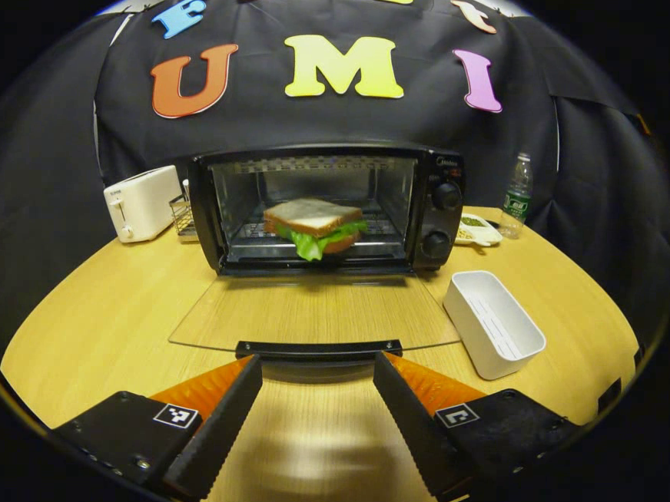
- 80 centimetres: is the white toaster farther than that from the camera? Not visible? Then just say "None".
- No.
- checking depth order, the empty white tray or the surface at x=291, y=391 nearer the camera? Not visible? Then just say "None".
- The surface at x=291, y=391.
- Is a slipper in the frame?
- No.
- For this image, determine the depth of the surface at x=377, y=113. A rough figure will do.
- 61 centimetres.
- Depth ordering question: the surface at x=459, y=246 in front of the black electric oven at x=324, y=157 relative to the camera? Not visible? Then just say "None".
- No.
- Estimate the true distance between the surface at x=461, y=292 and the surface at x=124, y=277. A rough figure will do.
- 55 centimetres.
